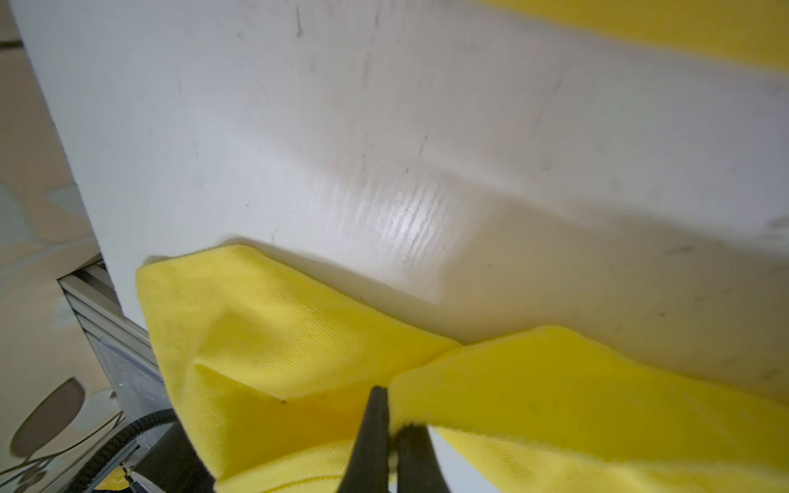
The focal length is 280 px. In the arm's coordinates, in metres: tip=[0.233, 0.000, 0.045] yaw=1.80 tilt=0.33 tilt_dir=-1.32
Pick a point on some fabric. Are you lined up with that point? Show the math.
Fabric: at (259, 350)
Spot straight below the gripper: (414, 336)
Error right in the picture ~ -0.082 m
Error up in the picture ~ -0.024 m
Picture right, in the arm's axes = (cos(yaw), sin(yaw)) = (cos(1.80), sin(1.80)) = (-0.227, 0.974)
Picture up, in the arm's axes = (-sin(yaw), cos(yaw)) = (-0.974, -0.227)
Move = error right * picture right + error up * picture up = -0.082 * (-0.227, 0.974) + (-0.024) * (-0.974, -0.227) = (0.042, -0.074) m
Goal = tip + move = (0.233, 0.000) + (0.042, -0.074) = (0.275, -0.074) m
Distance to move = sqrt(0.042**2 + (-0.074)**2) = 0.085 m
Lined up (within 0.02 m)? 0.085 >= 0.02, so no
